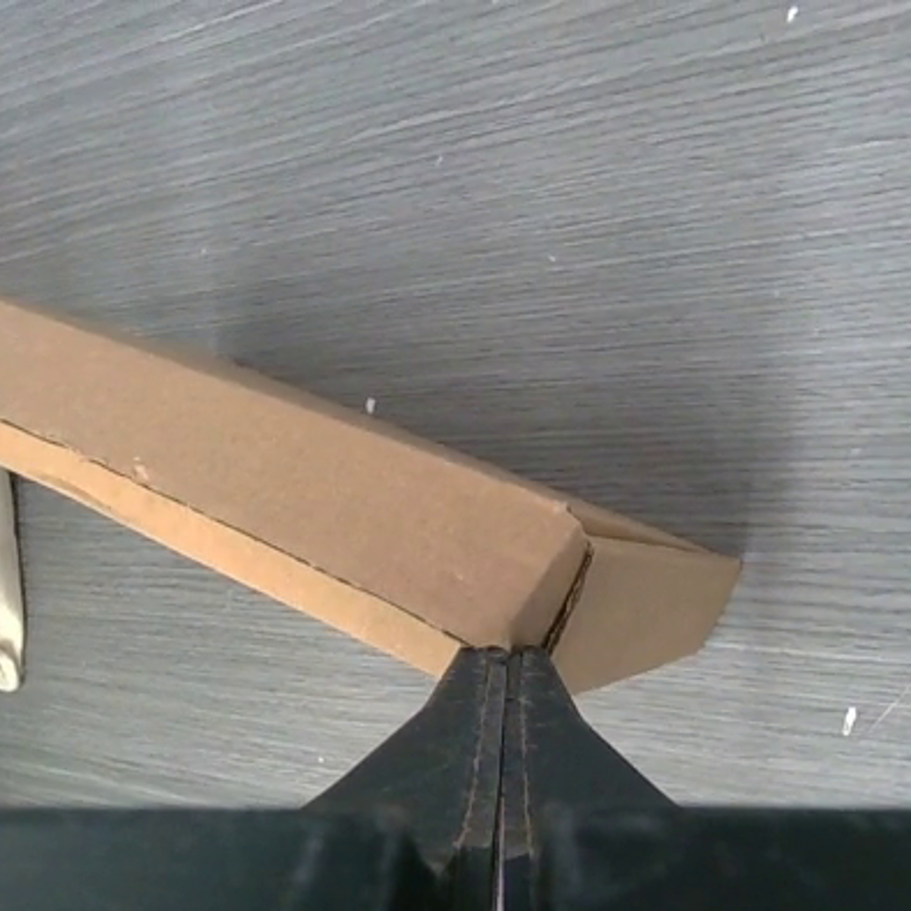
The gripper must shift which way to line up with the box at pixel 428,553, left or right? left
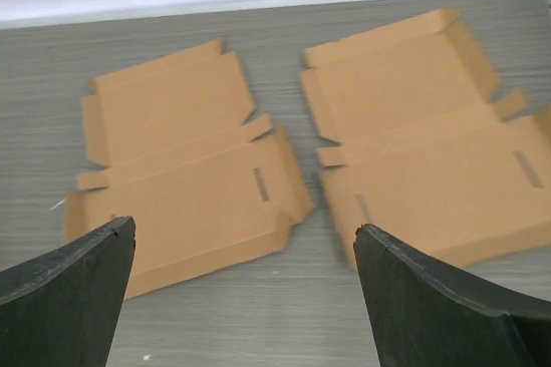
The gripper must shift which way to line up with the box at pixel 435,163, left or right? right
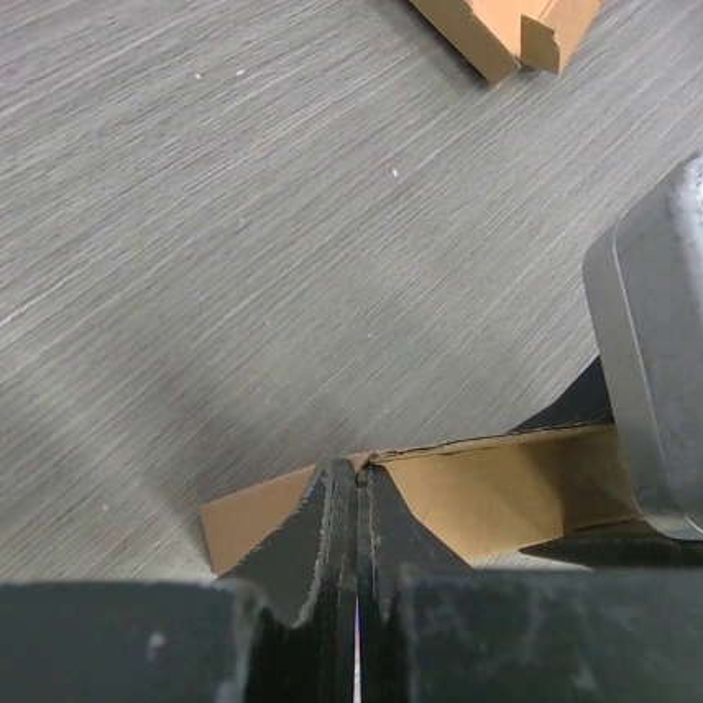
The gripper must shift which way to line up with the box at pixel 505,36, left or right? right
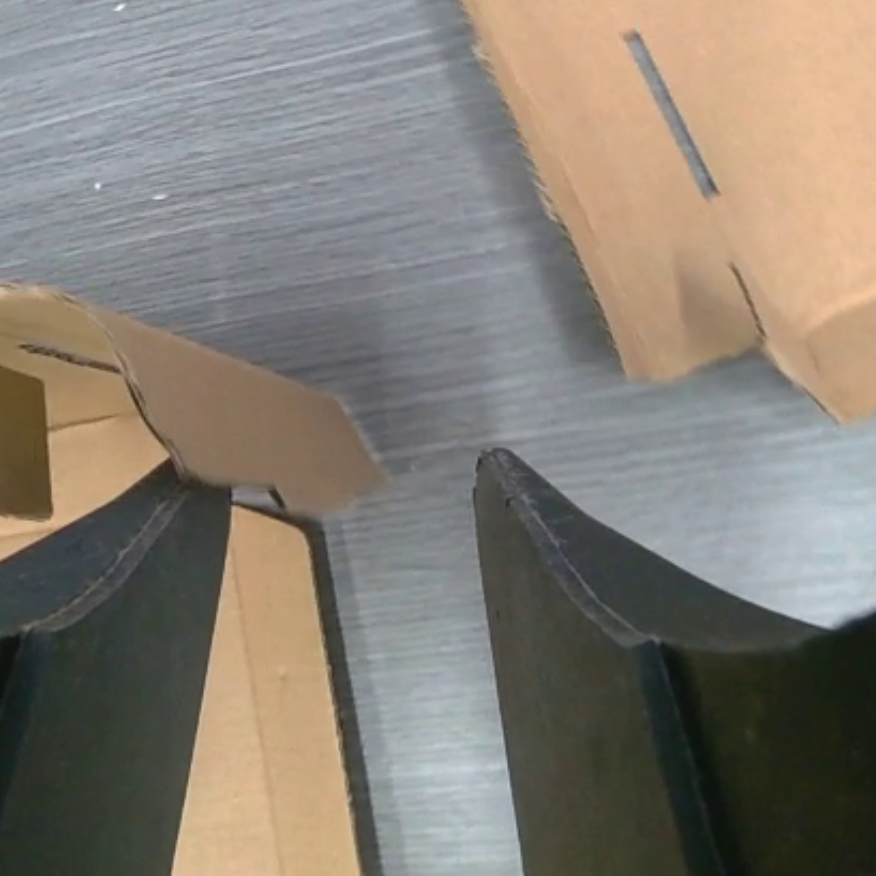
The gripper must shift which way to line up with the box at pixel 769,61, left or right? right
